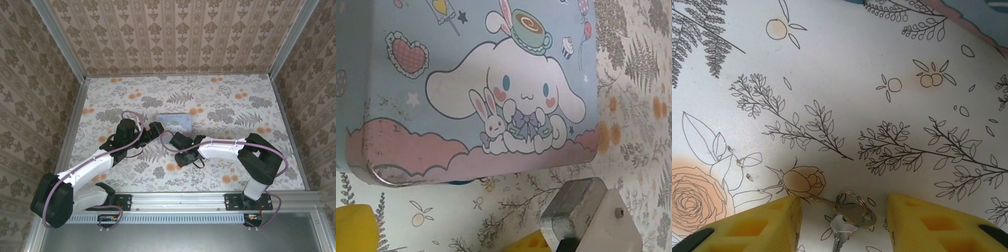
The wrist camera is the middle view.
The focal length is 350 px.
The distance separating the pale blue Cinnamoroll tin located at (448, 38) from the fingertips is 0.09 m.
